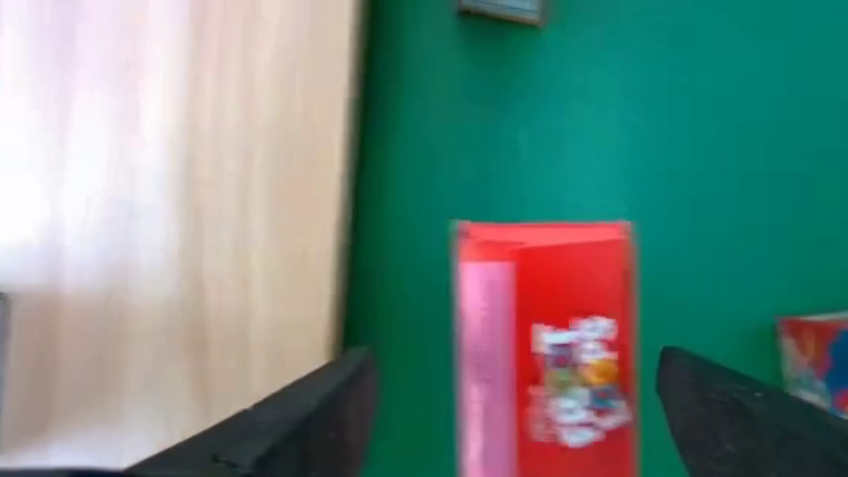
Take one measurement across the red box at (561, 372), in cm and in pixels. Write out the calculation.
Physical size ≈ 4.0 cm
Endpoints: (457, 374), (633, 371)
Apparent size = √((633 − 457)² + (374 − 371)²) = 176 px
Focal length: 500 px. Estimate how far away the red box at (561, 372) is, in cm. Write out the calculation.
Depth = focal length × physical size ÷ apparent size = 500 × 4.0 ÷ 176 = 11.4 cm
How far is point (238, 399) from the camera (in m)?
0.197
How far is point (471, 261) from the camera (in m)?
0.113
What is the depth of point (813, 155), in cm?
22.3
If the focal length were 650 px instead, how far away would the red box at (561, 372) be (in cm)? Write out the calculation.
Depth = focal length × physical size ÷ apparent size = 650 × 4.0 ÷ 176 = 14.8 cm
